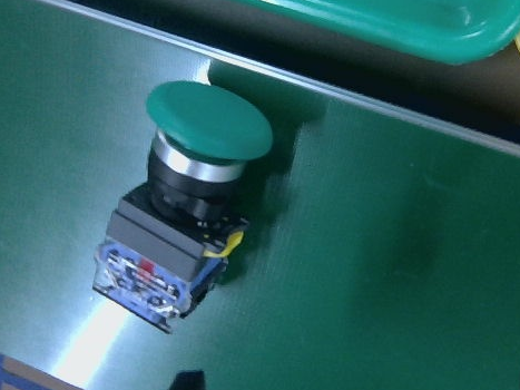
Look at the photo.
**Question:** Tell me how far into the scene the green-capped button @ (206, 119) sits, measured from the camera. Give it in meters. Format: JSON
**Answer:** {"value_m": 0.152}

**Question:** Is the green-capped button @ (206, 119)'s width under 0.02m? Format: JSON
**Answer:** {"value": false}

